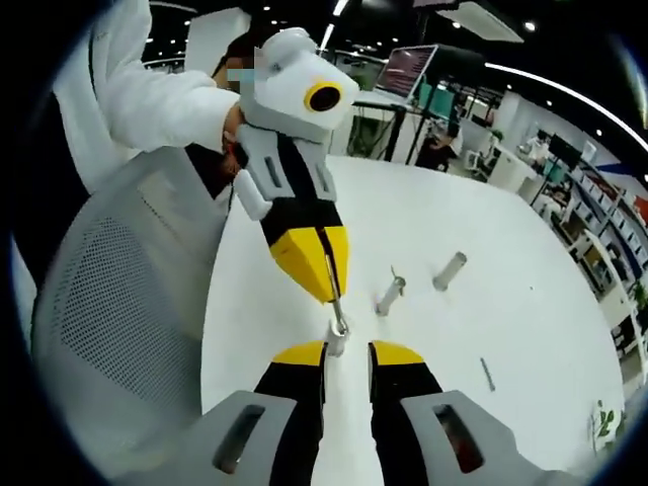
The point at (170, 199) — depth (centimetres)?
The point at (170, 199) is at a depth of 22.0 centimetres.

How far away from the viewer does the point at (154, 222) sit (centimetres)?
Relative to the camera, the point at (154, 222) sits at a depth of 19.3 centimetres.

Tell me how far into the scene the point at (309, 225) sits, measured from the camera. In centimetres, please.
The point at (309, 225) has a depth from the camera of 12.8 centimetres.

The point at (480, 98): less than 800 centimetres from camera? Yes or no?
Yes

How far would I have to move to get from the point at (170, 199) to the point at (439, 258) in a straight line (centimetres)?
The point at (439, 258) lies at a distance from the point at (170, 199) of about 41.8 centimetres.

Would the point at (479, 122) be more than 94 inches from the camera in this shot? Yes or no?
Yes

